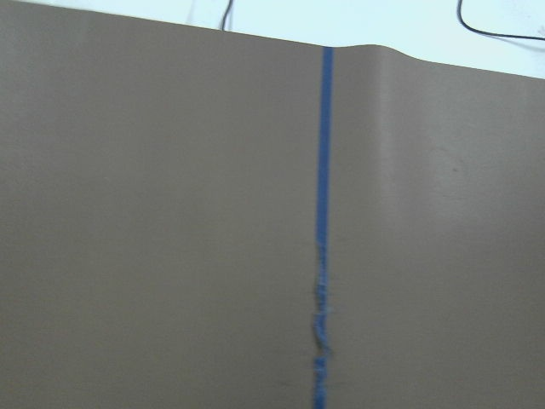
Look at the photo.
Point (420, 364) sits 12 inches from the camera.
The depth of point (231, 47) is 15 inches.
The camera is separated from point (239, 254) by 13 inches.
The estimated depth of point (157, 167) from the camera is 13 inches.
